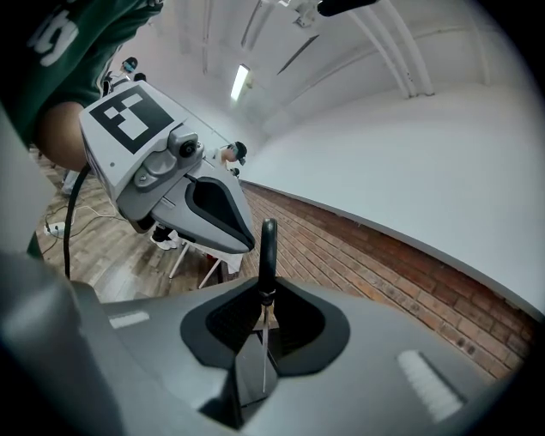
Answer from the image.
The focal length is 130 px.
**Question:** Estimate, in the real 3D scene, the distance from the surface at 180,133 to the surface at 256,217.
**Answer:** Approx. 1854 mm

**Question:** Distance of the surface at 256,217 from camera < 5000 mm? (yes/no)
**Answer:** Yes

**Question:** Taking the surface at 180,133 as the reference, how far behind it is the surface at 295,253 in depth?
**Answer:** Approx. 950 mm

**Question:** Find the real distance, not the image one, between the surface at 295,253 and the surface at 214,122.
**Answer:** Approx. 4327 mm

